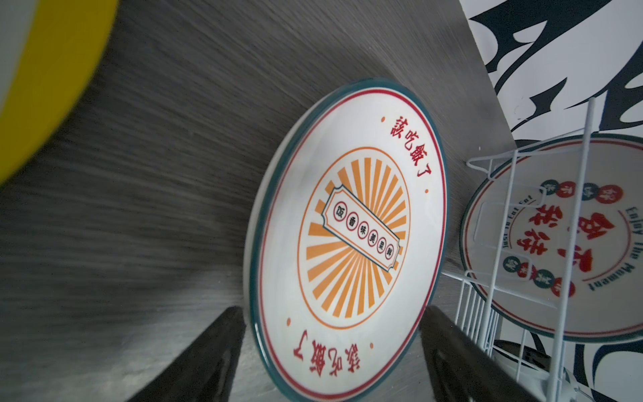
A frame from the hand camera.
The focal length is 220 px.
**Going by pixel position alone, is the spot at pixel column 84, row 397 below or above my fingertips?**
Below

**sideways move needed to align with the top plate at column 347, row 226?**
Right: 0.5 inches

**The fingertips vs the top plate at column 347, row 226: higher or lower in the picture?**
Lower

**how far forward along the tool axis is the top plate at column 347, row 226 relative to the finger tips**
2.6 inches

